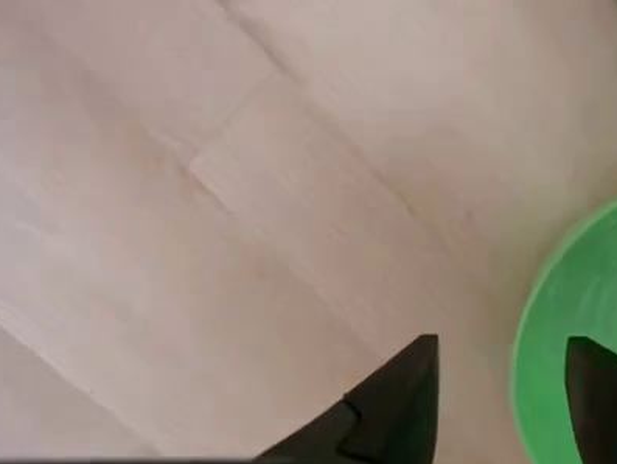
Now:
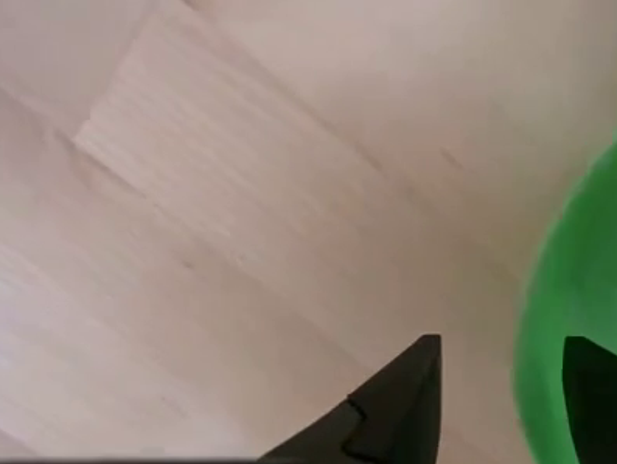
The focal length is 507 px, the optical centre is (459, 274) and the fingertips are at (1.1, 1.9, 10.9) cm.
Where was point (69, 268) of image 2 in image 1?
[164, 266]
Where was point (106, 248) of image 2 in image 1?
[196, 253]
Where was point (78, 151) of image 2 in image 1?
[190, 177]
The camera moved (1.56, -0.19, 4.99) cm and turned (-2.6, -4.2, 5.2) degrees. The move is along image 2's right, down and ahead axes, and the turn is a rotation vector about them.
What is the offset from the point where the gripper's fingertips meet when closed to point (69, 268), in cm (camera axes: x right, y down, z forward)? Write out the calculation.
Match in image 1: (164, 266)
Lens distortion: small
With the camera's turn undone = (164, 266) rotated by (2.6, 4.2, -5.2) degrees = (211, 268)
Shift in x = 211 - 69 = 142 px
Pixels from centre = 211 - 459 = -248 px
Depth = (focal length * move right - pixels from centre * move ahead) / shift = (507 * 1.56 - (-248) * 4.99) / 142 = (790.92 - (-1237.52)) / 142 = 2028.44 / 142 = 14.3 cm
Right of the camera: about -11.2 cm
Down from the camera: about -0.2 cm
Offset = (right, down, depth) - fingertips = (-11.2, -0.2, 14.3) - (1.1, 1.9, 10.9) = (-12.3, -2.1, 3.4) cm
Between the fingers? no
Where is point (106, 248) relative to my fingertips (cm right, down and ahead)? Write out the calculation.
Match in image 1: (196, 253)
Lens distortion: small
With the camera's turn undone = (196, 253) rotated by (2.6, 4.2, -5.2) degrees = (239, 253)
Shift in x = 239 - 106 = 133 px
Pixels from centre = 239 - 459 = -220 px
Depth = (focal length * move right - pixels from centre * move ahead) / shift = (507 * 1.56 - (-220) * 4.99) / 133 = (790.92 - (-1097.8)) / 133 = 1888.72 / 133 = 14.2 cm
Right of the camera = (x - centre x) * depth / focal length = (106 - 459) * 14.2 / 507 = -9.9 cm
Down from the camera = (y - centre y) * depth / focal length = (248 - 274) * 14.2 / 507 = -0.7 cm
Offset = (right, down, depth) - fingertips = (-9.9, -0.7, 14.2) - (1.1, 1.9, 10.9) = (-11.0, -2.6, 3.3) cm
Between the fingers? no
